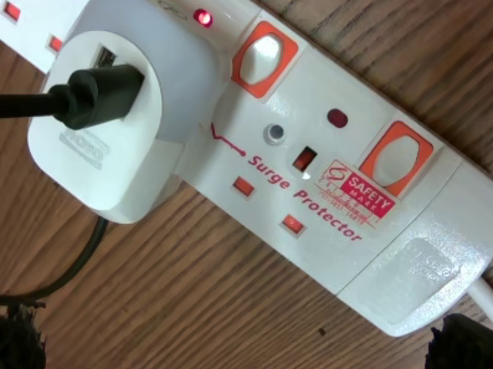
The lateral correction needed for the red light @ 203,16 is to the left.
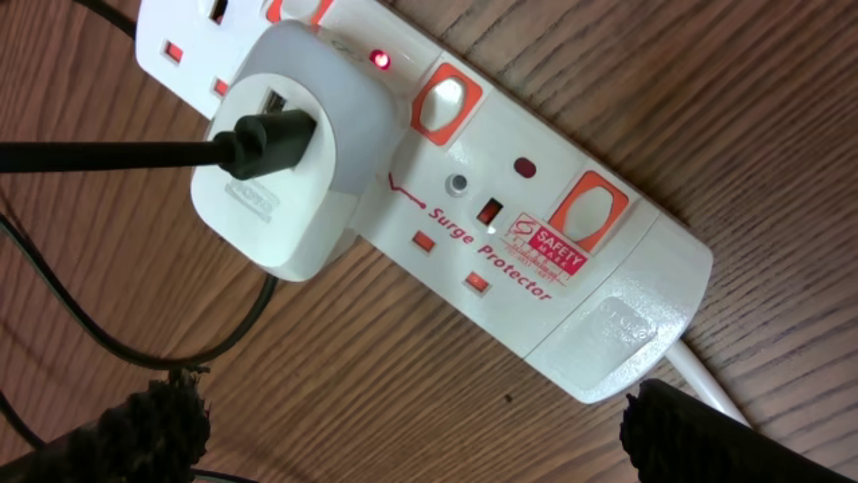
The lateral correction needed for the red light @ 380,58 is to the left.
